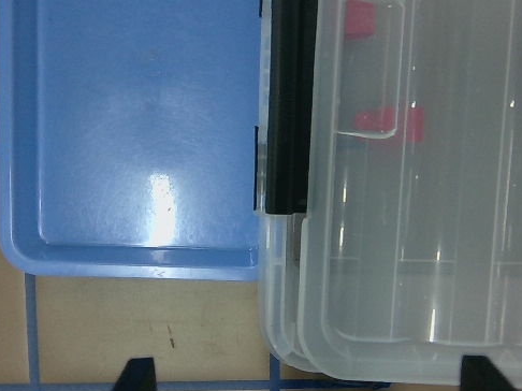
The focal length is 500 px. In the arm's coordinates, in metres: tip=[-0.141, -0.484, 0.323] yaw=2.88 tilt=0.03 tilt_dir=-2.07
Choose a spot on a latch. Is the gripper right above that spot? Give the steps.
Latch: pixel (286, 73)
Spot straight below the gripper: (290, 255)
Error right in the picture ≈ -0.002 m
Error up in the picture ≈ 0.112 m
Picture right, in the arm's axes = (cos(yaw), sin(yaw)) = (cos(2.88), sin(2.88)) = (-0.966, 0.259)
Picture up, in the arm's axes = (-sin(yaw), cos(yaw)) = (-0.259, -0.966)
Move = error right * picture right + error up * picture up = -0.002 * (-0.966, 0.259) + 0.112 * (-0.259, -0.966) = (-0.027, -0.109) m
Goal = tip + move = (-0.141, -0.484) + (-0.027, -0.109) = (-0.168, -0.593) m
Length of the move = sqrt((-0.027)^2 + (-0.109)^2) = 0.112 m
Lined up (within 0.02 m)? 0.112 >= 0.02, so no
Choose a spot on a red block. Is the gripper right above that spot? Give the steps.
Red block: pixel (388, 120)
Spot straight below the gripper: (290, 255)
Error right in the picture ≈ 0.066 m
Error up in the picture ≈ 0.085 m
Picture right, in the arm's axes = (cos(yaw), sin(yaw)) = (cos(2.88), sin(2.88)) = (-0.966, 0.259)
Picture up, in the arm's axes = (-sin(yaw), cos(yaw)) = (-0.259, -0.966)
Move = error right * picture right + error up * picture up = 0.066 * (-0.966, 0.259) + 0.085 * (-0.259, -0.966) = (-0.086, -0.065) m
Goal = tip + move = (-0.141, -0.484) + (-0.086, -0.065) = (-0.227, -0.549) m
Length of the move = sqrt((-0.086)^2 + (-0.065)^2) = 0.108 m
Lined up (within 0.02 m)? 0.108 >= 0.02, so no
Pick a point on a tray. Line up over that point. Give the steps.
Tray: pixel (142, 105)
Spot straight below the gripper: (290, 255)
Error right in the picture ≈ -0.131 m
Error up in the picture ≈ 0.108 m
Picture right, in the arm's axes = (cos(yaw), sin(yaw)) = (cos(2.88), sin(2.88)) = (-0.966, 0.259)
Picture up, in the arm's axes = (-sin(yaw), cos(yaw)) = (-0.259, -0.966)
Move = error right * picture right + error up * picture up = -0.131 * (-0.966, 0.259) + 0.108 * (-0.259, -0.966) = (0.099, -0.138) m
Goal = tip + move = (-0.141, -0.484) + (0.099, -0.138) = (-0.042, -0.622) m
Length of the move = sqrt(0.099^2 + (-0.138)^2) = 0.170 m
Already lined up (within 0.02 m)? 0.170 >= 0.02, so no
